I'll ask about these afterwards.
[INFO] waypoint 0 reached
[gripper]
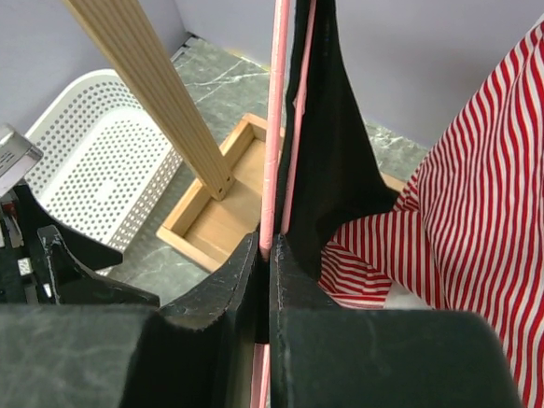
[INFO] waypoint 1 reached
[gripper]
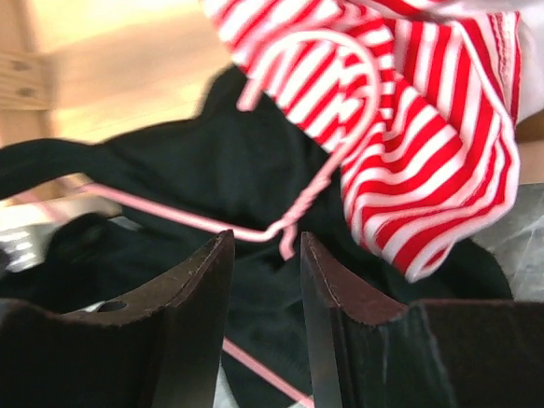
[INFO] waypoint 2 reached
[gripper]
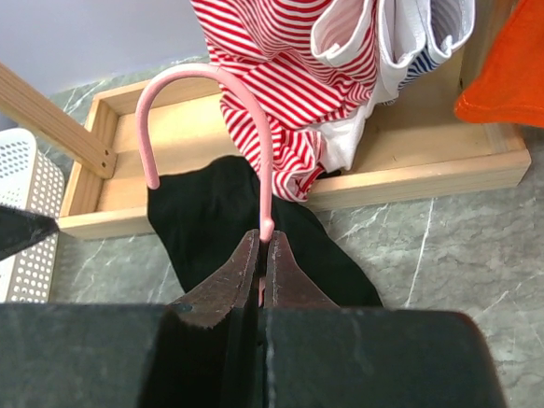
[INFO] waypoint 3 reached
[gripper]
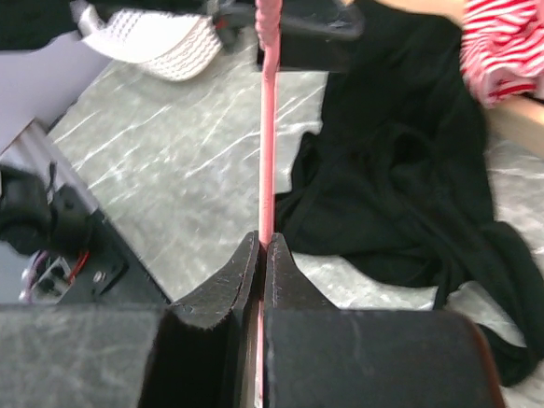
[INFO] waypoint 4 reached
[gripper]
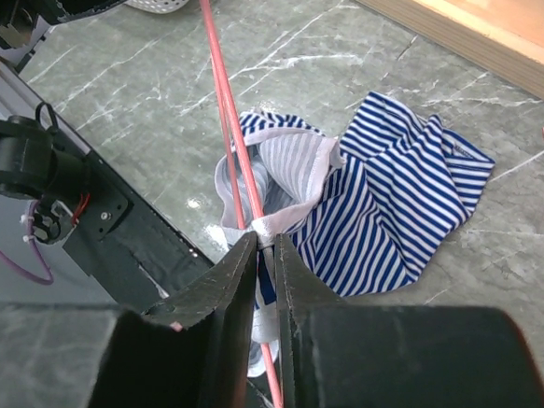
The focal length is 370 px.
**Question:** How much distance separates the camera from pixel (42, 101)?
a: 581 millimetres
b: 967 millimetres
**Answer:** a: 581 millimetres

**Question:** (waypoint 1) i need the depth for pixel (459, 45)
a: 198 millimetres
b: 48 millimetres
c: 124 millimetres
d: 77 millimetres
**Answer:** c: 124 millimetres

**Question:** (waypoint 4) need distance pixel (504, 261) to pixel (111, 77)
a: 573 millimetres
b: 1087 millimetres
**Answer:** a: 573 millimetres

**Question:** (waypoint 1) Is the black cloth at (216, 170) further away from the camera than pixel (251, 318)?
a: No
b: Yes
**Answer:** a: No

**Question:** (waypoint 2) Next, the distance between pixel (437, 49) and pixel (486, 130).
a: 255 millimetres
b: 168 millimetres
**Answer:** a: 255 millimetres

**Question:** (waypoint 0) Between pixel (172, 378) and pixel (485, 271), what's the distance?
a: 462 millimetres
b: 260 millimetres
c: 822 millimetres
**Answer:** b: 260 millimetres

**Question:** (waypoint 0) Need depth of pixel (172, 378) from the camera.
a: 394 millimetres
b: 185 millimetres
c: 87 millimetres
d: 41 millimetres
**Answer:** d: 41 millimetres

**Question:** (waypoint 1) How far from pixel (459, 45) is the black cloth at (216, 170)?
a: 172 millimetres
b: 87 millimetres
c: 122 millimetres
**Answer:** c: 122 millimetres

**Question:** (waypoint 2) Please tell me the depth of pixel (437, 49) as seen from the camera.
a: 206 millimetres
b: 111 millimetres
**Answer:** a: 206 millimetres

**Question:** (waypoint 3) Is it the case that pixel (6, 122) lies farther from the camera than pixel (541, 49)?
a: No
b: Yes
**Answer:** b: Yes

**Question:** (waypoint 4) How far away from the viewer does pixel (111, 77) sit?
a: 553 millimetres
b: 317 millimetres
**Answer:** a: 553 millimetres

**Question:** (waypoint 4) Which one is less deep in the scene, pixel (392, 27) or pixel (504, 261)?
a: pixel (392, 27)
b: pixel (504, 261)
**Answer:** b: pixel (504, 261)

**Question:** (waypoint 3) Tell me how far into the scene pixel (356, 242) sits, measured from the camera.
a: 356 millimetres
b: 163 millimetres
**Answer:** a: 356 millimetres

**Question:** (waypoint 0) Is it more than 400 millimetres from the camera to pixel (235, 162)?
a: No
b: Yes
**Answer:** b: Yes

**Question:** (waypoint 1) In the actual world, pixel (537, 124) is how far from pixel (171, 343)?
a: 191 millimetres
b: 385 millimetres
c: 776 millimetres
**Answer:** a: 191 millimetres

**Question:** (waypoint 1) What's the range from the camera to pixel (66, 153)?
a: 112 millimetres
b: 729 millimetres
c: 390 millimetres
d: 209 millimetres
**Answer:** d: 209 millimetres

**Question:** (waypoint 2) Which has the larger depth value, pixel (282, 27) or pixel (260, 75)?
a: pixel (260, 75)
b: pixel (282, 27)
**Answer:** a: pixel (260, 75)

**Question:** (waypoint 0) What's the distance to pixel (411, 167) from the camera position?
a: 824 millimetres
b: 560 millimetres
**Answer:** b: 560 millimetres

